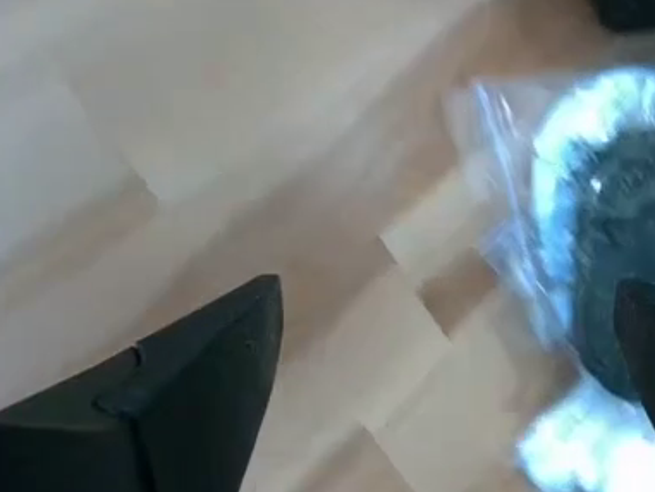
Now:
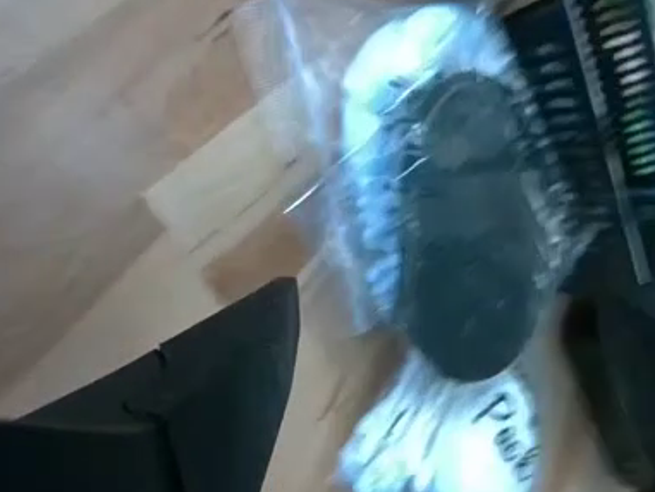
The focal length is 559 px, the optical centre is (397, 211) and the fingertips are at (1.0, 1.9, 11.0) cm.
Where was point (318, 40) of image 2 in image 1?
[510, 115]
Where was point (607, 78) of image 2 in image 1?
out of view
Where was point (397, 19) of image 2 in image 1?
[581, 90]
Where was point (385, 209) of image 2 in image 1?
[563, 246]
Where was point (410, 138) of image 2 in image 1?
[588, 190]
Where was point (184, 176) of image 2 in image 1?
[410, 220]
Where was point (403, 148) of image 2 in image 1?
[580, 198]
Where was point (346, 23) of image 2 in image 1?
[533, 99]
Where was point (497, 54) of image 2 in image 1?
out of view
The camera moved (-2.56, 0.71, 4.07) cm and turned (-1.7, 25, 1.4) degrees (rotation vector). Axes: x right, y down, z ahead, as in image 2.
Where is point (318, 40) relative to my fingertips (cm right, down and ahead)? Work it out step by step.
Same point in image 1: (510, 115)
Lens distortion: small
Corrected for the turn = (510, 115) rotated by (1.7, -25, -1.4) degrees = (259, 97)
Disparity in x = 259 - 318 = -59 px
Pixels from centre = 259 - 397 = -138 px
Depth = (focal length * move right - pixels from centre * move ahead) / disparity = (559 * (-2.56) - (-138) * 4.07) / (-59) = (-1431.04 - (-561.66)) / (-59) = -869.38 / (-59) = 14.7 cm
Right of the camera = (x - centre x) * depth / focal length = (318 - 397) * 14.7 / 559 = -2.1 cm
Down from the camera = (y - centre y) * depth / focal length = (40 - 211) * 14.7 / 559 = -4.5 cm
Offset = (right, down, depth) - fingertips = (-2.1, -4.5, 14.7) - (1.0, 1.9, 11.0) = (-3.1, -6.4, 3.7) cm
Between the fingers? no
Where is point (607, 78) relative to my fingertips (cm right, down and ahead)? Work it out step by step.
Same point in image 1: out of view, so can't triangulate
Depth: about 29.4 cm
Right of the camera = (x - centre x) * depth / focal length = (607 - 397) * 29.4 / 559 = 11.0 cm
Down from the camera = (y - centre y) * depth / focal length = (78 - 211) * 29.4 / 559 = -7.0 cm
Offset = (right, down, depth) - fingertips = (11.0, -7.0, 29.4) - (1.0, 1.9, 11.0) = (10.0, -8.9, 18.4) cm
Between the fingers? no
